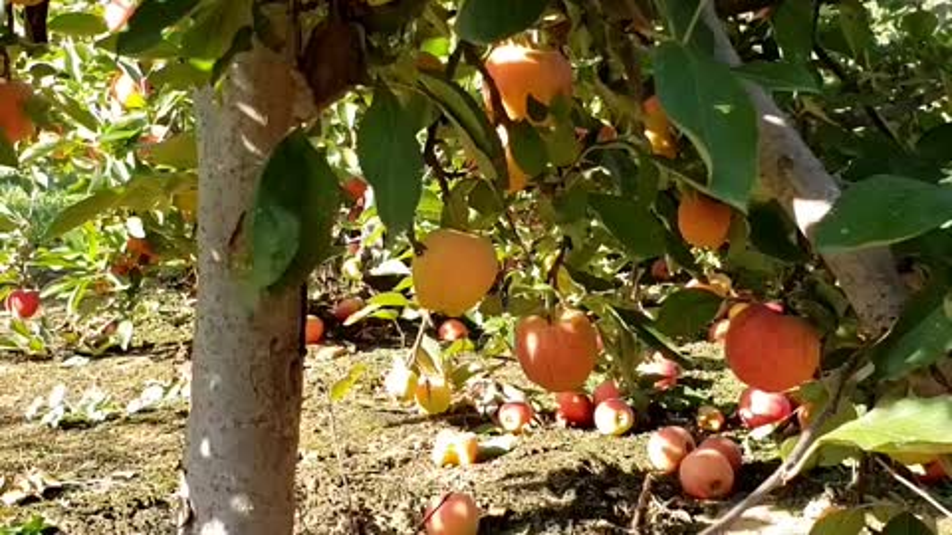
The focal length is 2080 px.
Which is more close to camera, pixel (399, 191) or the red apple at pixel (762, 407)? pixel (399, 191)
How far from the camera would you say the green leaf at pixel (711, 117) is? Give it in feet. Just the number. 3
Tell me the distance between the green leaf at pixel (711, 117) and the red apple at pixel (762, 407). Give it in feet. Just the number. 7
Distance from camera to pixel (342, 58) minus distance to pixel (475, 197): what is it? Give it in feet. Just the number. -1
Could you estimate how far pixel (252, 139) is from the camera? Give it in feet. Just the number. 4
